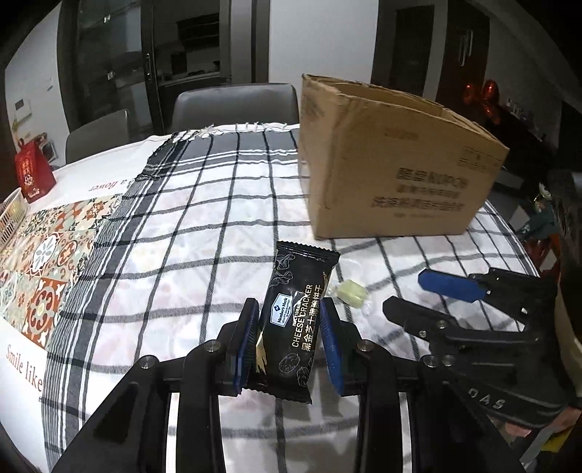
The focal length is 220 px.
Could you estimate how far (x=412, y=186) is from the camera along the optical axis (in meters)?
0.184

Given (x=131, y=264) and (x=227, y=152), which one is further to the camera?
(x=227, y=152)

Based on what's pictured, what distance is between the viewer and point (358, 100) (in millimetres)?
125

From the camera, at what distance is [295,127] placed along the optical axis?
49.6 centimetres

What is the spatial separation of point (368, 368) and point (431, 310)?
69 mm

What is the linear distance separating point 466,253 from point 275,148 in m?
0.367

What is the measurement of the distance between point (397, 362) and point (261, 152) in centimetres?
39.1

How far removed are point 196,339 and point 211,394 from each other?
0.118 metres

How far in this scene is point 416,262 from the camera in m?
0.219

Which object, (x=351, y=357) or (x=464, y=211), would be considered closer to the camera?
(x=351, y=357)

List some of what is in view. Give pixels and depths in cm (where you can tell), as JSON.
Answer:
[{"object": "table", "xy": [182, 226], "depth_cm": 24.5}, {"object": "black cheese cracker packet", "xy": [297, 317], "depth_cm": 11.3}, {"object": "open cardboard box", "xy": [393, 164], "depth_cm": 16.5}, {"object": "candy", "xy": [351, 293], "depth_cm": 18.2}, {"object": "patterned runner", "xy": [47, 251]}]

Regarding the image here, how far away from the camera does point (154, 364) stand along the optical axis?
0.204 ft

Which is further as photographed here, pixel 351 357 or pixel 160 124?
pixel 160 124

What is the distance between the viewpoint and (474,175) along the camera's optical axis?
0.170m

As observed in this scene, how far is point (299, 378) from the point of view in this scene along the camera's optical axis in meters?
0.094

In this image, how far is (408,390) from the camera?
0.198ft

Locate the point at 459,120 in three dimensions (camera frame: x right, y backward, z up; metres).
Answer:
(0.247, -0.212, 0.183)

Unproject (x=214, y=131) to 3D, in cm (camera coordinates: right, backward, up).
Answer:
(-18.2, -48.0, 28.8)
